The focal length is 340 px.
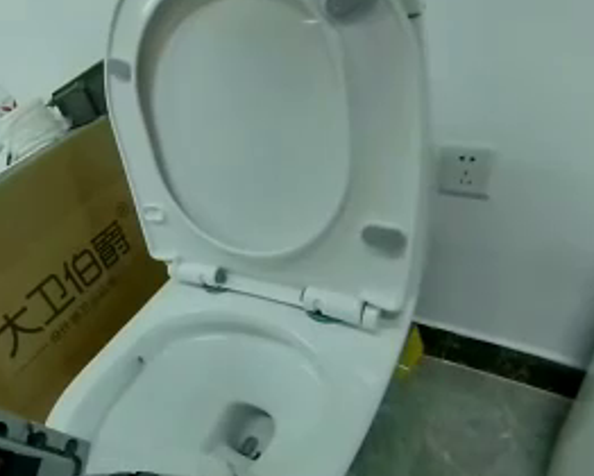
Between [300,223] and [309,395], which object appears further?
[309,395]

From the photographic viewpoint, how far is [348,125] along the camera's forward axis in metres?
0.32

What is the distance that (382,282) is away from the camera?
0.37 m

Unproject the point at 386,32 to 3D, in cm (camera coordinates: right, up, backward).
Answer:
(7.7, 15.4, -27.1)

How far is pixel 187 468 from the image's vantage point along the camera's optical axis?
42.9 centimetres

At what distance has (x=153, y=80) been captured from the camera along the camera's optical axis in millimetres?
378

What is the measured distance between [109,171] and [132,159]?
0.765ft

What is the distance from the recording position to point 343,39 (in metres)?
0.28

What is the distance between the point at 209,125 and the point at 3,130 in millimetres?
492

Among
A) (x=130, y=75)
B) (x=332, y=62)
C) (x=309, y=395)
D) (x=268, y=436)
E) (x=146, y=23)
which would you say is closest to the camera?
(x=332, y=62)

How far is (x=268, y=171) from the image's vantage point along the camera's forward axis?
1.242 feet

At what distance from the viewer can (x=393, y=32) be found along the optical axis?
0.886 feet

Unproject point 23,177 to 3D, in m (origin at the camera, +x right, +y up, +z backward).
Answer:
(-0.425, 0.122, -0.444)

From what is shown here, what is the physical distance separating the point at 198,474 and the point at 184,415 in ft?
0.31

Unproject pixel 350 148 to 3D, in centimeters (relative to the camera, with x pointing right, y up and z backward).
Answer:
(4.8, 7.7, -32.2)

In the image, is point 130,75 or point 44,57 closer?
point 130,75

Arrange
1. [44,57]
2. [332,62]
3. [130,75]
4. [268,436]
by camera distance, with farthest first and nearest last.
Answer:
[44,57] → [268,436] → [130,75] → [332,62]

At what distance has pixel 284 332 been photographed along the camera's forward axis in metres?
0.44

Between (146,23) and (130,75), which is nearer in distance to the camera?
(146,23)

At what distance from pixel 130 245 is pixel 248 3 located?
531 millimetres

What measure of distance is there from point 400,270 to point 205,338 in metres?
0.31

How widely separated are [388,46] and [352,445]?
337 millimetres

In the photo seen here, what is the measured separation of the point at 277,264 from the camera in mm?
425
